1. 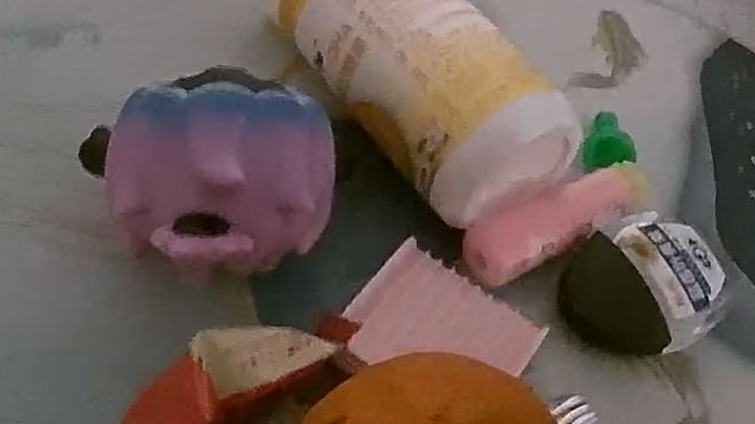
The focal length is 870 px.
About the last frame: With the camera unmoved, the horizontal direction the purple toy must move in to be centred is right.
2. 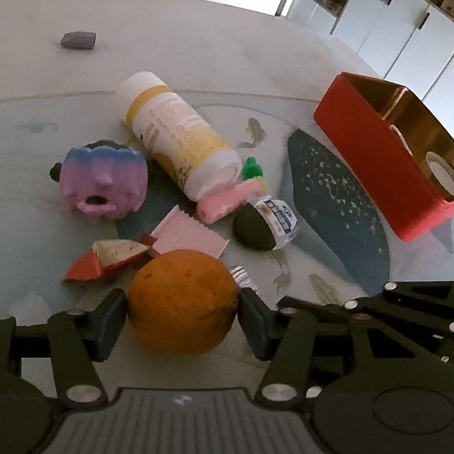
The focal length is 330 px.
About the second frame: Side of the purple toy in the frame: left.
